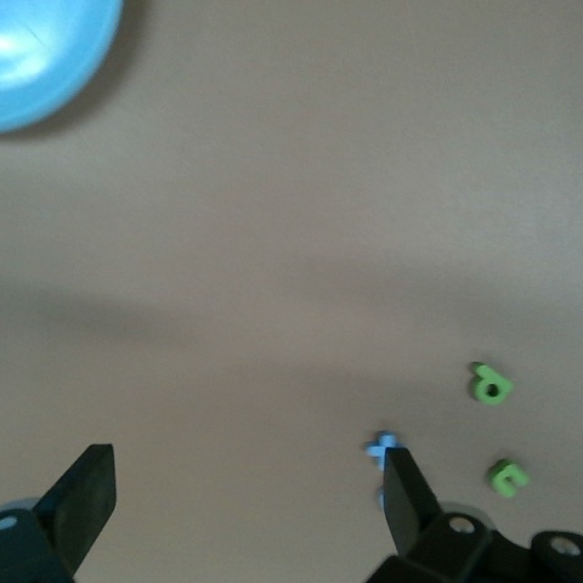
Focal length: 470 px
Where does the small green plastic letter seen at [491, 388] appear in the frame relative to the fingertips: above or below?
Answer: In the frame, the small green plastic letter seen at [491, 388] is above the fingertips.
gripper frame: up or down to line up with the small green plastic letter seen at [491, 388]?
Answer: Move down.
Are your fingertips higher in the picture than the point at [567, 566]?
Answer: Yes.
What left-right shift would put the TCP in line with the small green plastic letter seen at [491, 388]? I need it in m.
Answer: Looks like 0.175 m to the right.
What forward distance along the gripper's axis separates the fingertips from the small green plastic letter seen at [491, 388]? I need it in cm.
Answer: Around 19.9 cm to go.
